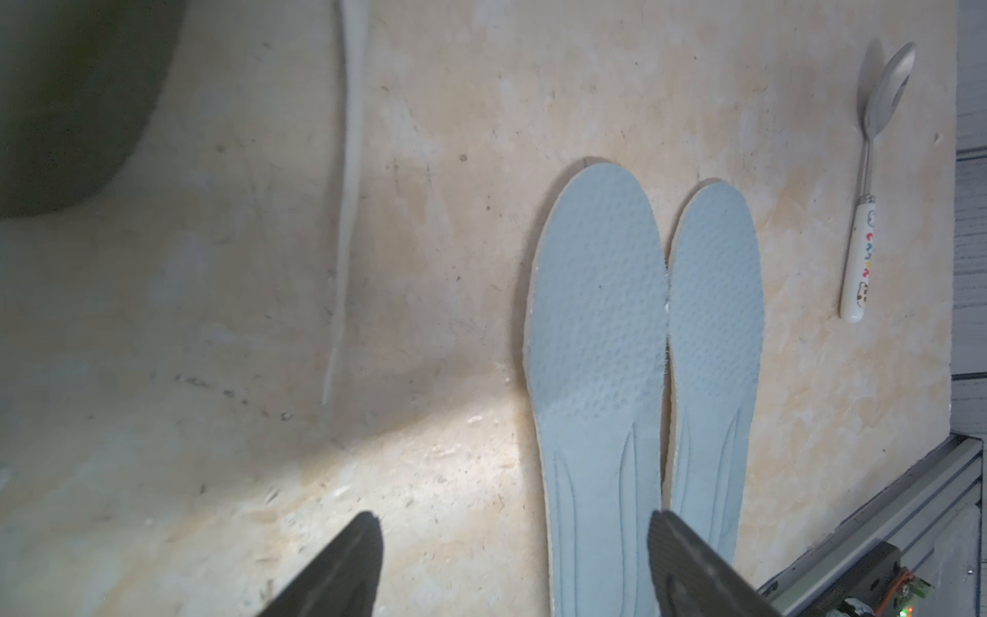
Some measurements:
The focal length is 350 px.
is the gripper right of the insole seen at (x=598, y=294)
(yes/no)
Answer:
No
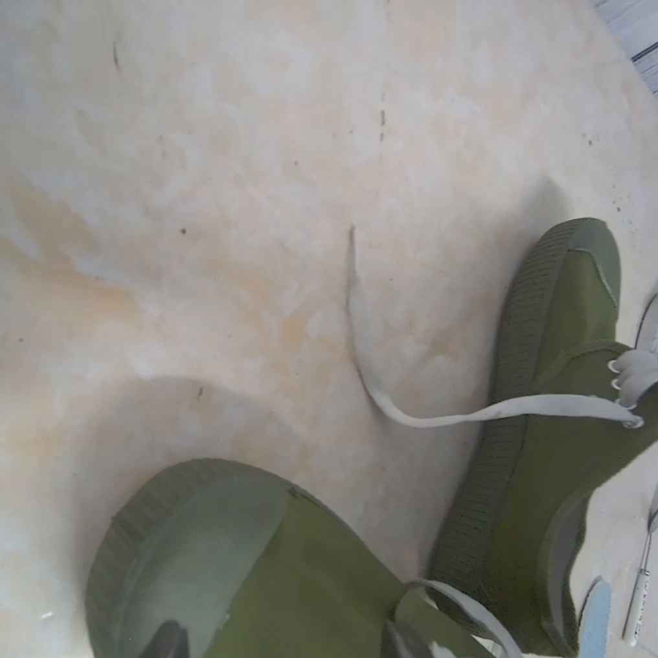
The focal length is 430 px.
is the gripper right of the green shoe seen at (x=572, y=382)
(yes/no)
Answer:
No
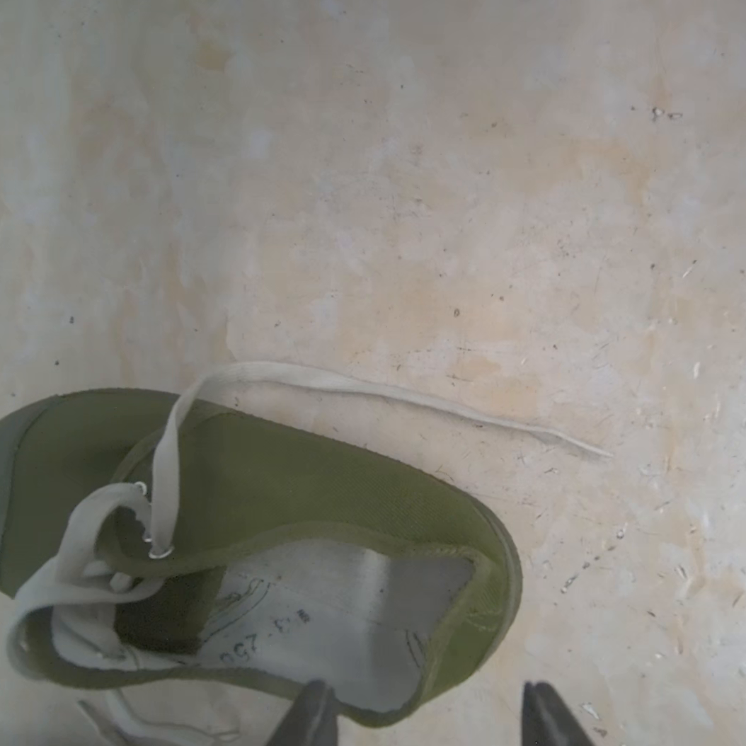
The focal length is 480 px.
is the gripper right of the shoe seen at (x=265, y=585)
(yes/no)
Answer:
Yes
